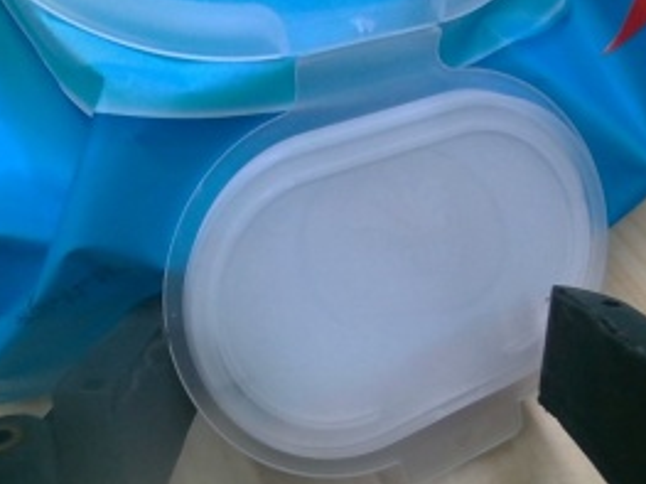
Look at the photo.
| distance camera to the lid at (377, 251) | 8 centimeters |
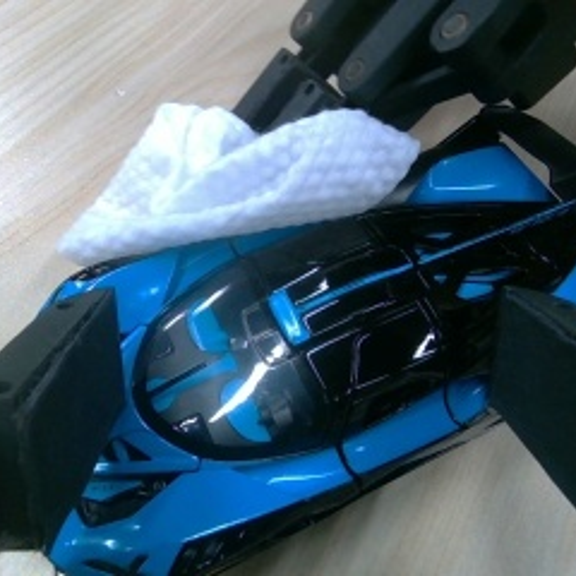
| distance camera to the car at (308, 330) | 10 centimeters |
